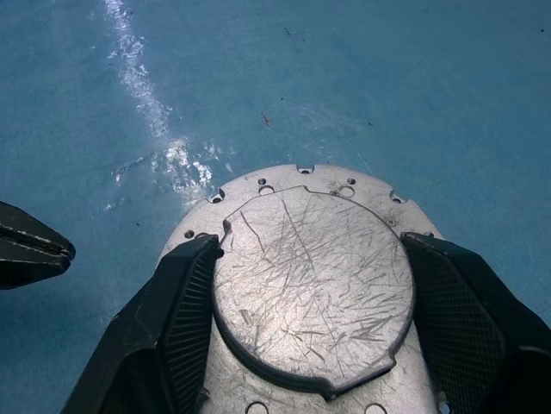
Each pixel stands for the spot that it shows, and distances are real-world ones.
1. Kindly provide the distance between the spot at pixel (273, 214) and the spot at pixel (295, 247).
Approximately 14 millimetres
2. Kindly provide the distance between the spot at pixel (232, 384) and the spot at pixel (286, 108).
Approximately 161 millimetres
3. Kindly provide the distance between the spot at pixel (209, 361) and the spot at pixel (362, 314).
Approximately 39 millimetres
